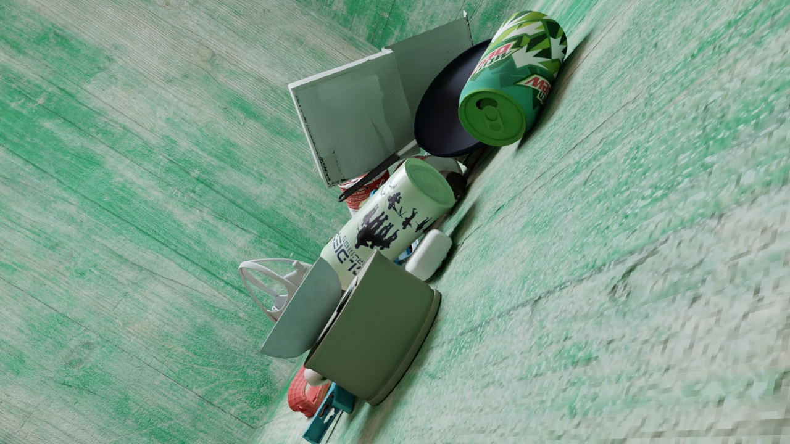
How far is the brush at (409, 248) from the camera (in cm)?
78.7
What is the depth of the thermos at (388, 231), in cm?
70.6
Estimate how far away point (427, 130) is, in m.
0.801
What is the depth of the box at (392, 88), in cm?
90.5
